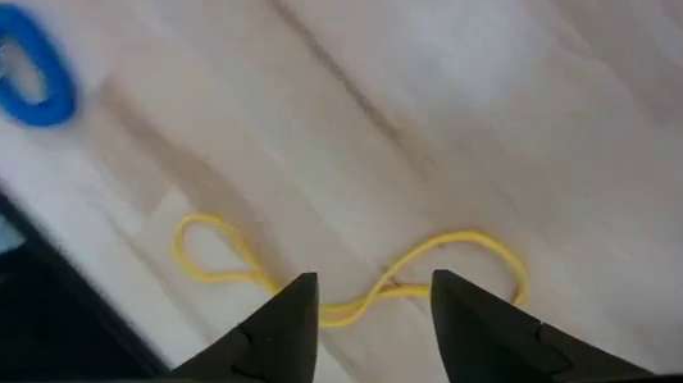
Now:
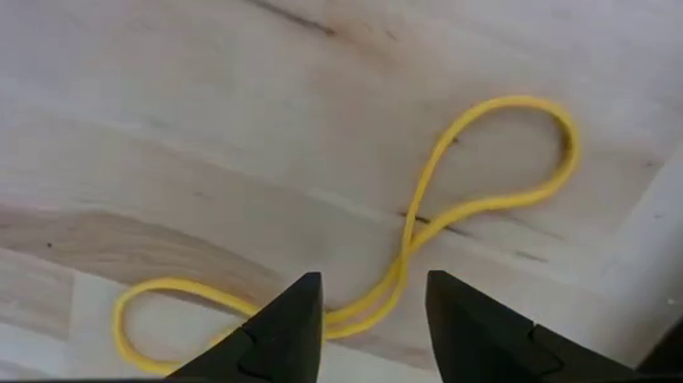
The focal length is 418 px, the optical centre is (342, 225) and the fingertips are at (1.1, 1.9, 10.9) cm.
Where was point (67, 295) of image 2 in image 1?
[161, 195]
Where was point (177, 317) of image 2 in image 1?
[213, 246]
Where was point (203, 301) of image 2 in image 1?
[230, 245]
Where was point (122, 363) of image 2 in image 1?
[171, 257]
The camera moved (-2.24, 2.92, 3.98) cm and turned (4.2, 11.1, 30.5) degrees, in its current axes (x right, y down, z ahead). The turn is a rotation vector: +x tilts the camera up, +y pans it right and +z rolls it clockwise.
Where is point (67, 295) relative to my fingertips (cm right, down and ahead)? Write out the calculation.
Same point in image 1: (161, 195)
Lens distortion: small
Corrected for the turn = (161, 195) rotated by (-4.2, -11.1, -30.5) degrees = (77, 353)
Shift in y = 353 - 295 = 58 px
Pixels from centre = 353 - 225 = 128 px
Depth = (focal length * move down - pixels from centre * move ahead) / shift = (418 * 2.92 - 128 * 3.98) / 58 = (1220.56 - 509.44) / 58 = 711.12 / 58 = 12.3 cm
Right of the camera = (x - centre x) * depth / focal length = (67 - 342) * 12.3 / 418 = -8.1 cm
Down from the camera = (y - centre y) * depth / focal length = (295 - 225) * 12.3 / 418 = 2.1 cm
From the fingertips = (right, down, depth) - fingertips = (-8.1, 2.1, 12.3) - (1.1, 1.9, 10.9) = (-9.2, 0.2, 1.4) cm
Between the fingers? no
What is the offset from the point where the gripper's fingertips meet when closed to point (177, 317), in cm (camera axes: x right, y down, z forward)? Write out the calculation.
Same point in image 1: (213, 246)
Lens distortion: small
Corrected for the turn = (213, 246) rotated by (-4.2, -11.1, -30.5) degrees = (160, 369)
Shift in y = 369 - 317 = 52 px
Pixels from centre = 369 - 225 = 144 px
Depth = (focal length * move down - pixels from centre * move ahead) / shift = (418 * 2.92 - 144 * 3.98) / 52 = (1220.56 - 573.12) / 52 = 647.44 / 52 = 12.5 cm
Right of the camera = (x - centre x) * depth / focal length = (177 - 342) * 12.5 / 418 = -4.9 cm
Down from the camera = (y - centre y) * depth / focal length = (317 - 225) * 12.5 / 418 = 2.8 cm
From the fingertips = (right, down, depth) - fingertips = (-4.9, 2.8, 12.5) - (1.1, 1.9, 10.9) = (-6.0, 0.9, 1.6) cm
Between the fingers? no
